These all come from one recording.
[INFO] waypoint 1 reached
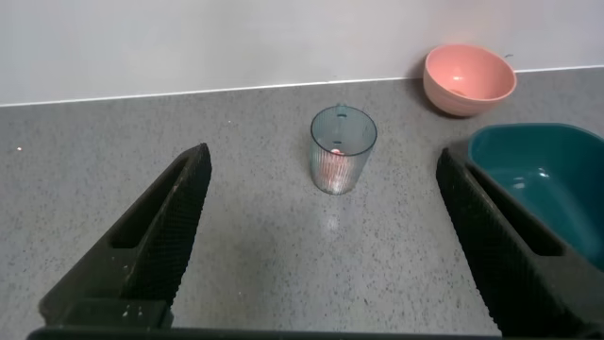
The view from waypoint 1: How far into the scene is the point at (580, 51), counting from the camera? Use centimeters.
60.2 centimeters
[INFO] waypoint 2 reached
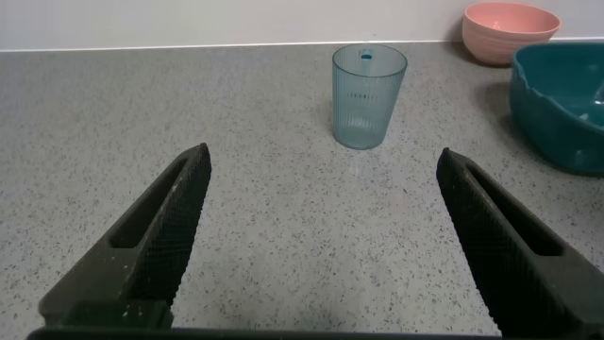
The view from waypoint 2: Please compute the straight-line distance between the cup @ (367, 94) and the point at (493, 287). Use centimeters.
27.6 centimeters
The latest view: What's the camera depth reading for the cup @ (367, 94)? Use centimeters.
33.4 centimeters
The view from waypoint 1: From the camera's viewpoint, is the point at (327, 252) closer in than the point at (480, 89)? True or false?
True
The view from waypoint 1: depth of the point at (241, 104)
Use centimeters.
56.3 centimeters
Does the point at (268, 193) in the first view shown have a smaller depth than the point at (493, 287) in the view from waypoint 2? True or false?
False
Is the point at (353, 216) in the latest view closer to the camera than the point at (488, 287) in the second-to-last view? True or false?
False
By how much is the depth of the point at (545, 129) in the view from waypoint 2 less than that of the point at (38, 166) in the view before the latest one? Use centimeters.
13.4 centimeters
